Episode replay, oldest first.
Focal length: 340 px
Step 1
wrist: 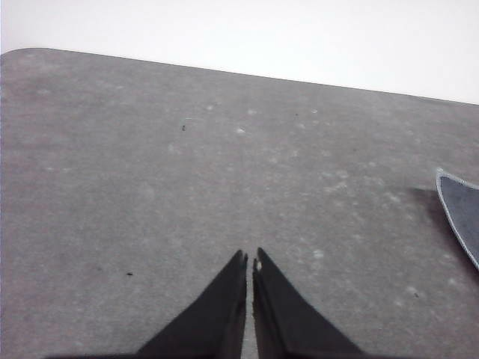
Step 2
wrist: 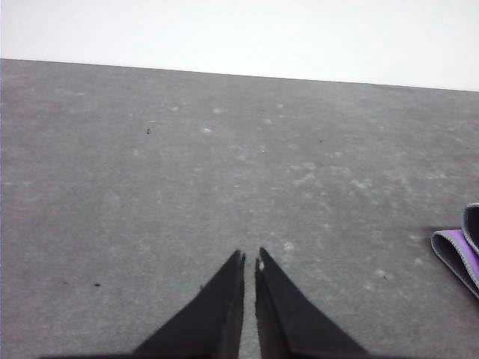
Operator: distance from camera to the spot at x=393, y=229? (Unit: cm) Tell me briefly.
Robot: I'd estimate 33.4 cm.
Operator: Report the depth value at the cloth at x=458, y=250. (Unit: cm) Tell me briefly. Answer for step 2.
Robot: Around 28.7 cm.
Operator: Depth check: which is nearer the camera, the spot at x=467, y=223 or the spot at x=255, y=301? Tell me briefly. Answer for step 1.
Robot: The spot at x=255, y=301, by the look of it.
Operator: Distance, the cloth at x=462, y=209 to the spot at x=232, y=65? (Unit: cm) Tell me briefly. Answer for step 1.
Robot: Roughly 49.5 cm in a straight line.
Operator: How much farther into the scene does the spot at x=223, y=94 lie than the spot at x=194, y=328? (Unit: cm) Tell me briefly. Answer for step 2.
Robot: by 52.8 cm
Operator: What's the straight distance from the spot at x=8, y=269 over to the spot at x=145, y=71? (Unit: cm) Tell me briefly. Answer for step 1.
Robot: ~47.6 cm
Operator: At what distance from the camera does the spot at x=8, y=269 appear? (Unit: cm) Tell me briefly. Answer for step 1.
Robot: Looks like 23.8 cm.
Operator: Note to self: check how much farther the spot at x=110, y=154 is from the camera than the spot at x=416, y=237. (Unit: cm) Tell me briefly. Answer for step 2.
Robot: Roughly 6.8 cm.
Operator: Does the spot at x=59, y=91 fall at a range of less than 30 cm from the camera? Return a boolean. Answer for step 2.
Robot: False
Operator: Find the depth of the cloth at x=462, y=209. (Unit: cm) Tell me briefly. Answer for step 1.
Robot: It's 38.1 cm away.
